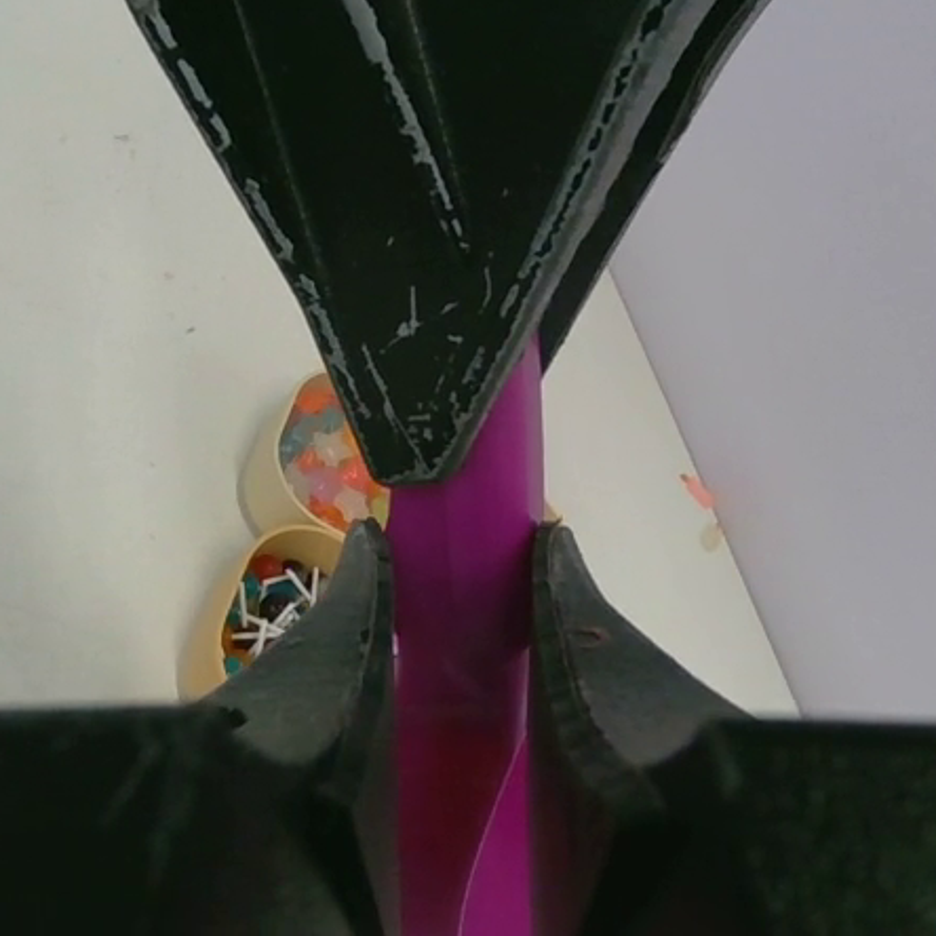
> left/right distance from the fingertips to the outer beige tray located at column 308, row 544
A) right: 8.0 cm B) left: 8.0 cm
B
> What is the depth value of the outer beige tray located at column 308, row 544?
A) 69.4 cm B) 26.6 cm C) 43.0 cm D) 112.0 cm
C
